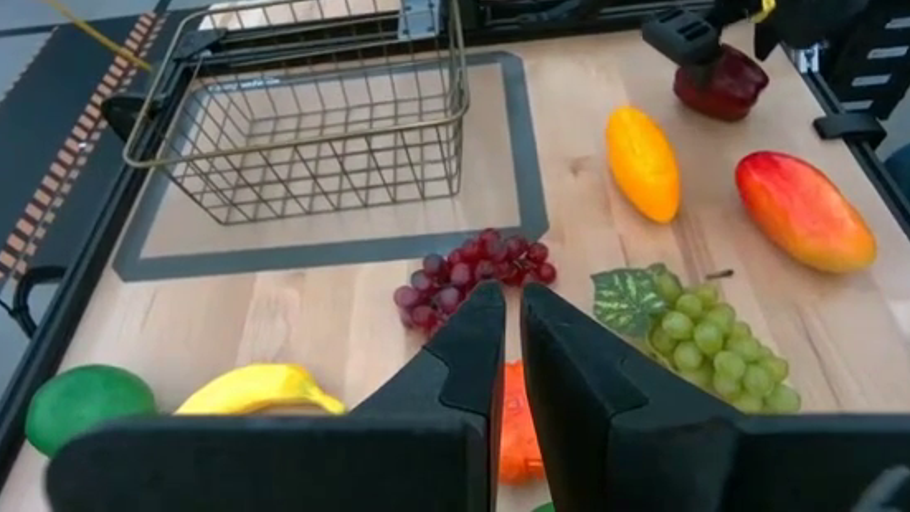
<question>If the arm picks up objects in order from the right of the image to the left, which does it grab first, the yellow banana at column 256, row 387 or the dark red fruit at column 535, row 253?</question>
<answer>the dark red fruit</answer>
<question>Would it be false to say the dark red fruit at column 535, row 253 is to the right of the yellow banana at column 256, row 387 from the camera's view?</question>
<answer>no</answer>
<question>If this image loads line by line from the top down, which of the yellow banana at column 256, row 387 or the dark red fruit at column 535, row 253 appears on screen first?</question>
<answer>the dark red fruit</answer>
